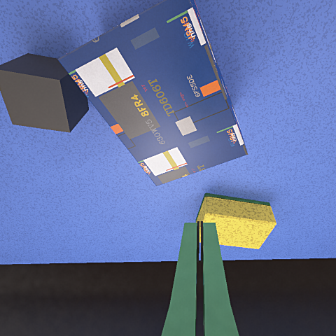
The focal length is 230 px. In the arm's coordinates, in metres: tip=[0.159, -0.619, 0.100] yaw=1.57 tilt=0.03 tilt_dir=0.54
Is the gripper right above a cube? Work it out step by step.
Cube: at (41, 93)
Going straight down, the gripper lands at: (198, 162)
Gap right in the picture ≈ -0.125 m
Gap up in the picture ≈ 0.041 m
Picture right, in the arm's axes = (cos(yaw), sin(yaw)) = (cos(1.57), sin(1.57)) = (0.001, 1.000)
Picture up, in the arm's axes = (-sin(yaw), cos(yaw)) = (-1.000, 0.001)
Move = gap right × picture right + gap up × picture up = -0.125 × (0.001, 1.000) + 0.041 × (-1.000, 0.001) = (-0.041, -0.125) m
Goal = tip + move = (0.159, -0.619) + (-0.041, -0.125) = (0.118, -0.744) m
Distance to move = √((-0.041)² + (-0.125)²) = 0.132 m
Lined up (within 0.02 m)? 0.132 ≥ 0.02, so no
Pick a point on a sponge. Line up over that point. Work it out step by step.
Sponge: at (237, 220)
Going straight down, the gripper lands at: (198, 162)
Gap right in the picture ≈ 0.052 m
Gap up in the picture ≈ -0.131 m
Picture right, in the arm's axes = (cos(yaw), sin(yaw)) = (cos(1.57), sin(1.57)) = (0.001, 1.000)
Picture up, in the arm's axes = (-sin(yaw), cos(yaw)) = (-1.000, 0.001)
Move = gap right × picture right + gap up × picture up = 0.052 × (0.001, 1.000) + (-0.131) × (-1.000, 0.001) = (0.131, 0.052) m
Goal = tip + move = (0.159, -0.619) + (0.131, 0.052) = (0.290, -0.567) m
Distance to move = √(0.131² + 0.052²) = 0.141 m
Already lined up (within 0.02 m)? 0.141 ≥ 0.02, so no
